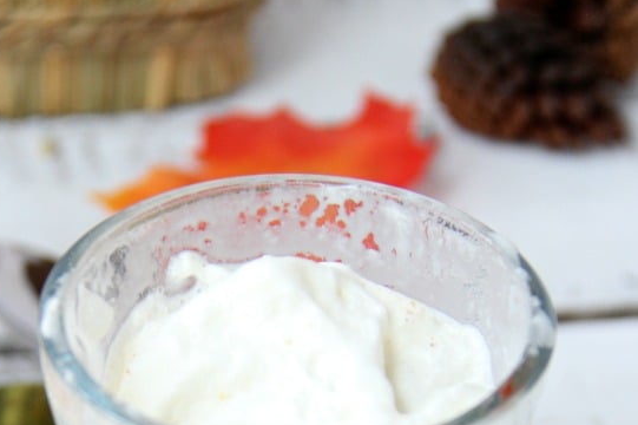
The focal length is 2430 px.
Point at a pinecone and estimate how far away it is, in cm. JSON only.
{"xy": [526, 84], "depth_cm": 65.0}
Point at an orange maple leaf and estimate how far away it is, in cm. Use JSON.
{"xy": [296, 151], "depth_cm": 64.0}
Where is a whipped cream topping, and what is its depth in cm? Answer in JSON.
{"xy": [294, 357], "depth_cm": 36.9}
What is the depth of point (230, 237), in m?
0.40
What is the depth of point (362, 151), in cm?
63.6
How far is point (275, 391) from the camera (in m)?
0.36
